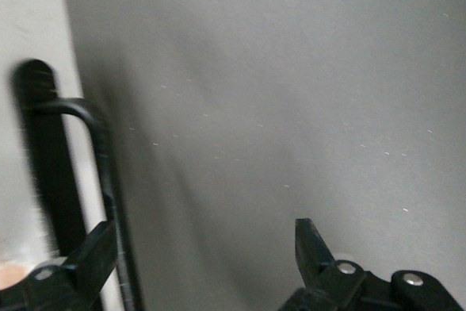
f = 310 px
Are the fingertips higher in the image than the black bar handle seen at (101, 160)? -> No.
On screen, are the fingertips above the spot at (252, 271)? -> Yes.
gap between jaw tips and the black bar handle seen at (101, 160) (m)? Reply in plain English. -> From the end effector fingertips to the black bar handle seen at (101, 160) it is 0.07 m.
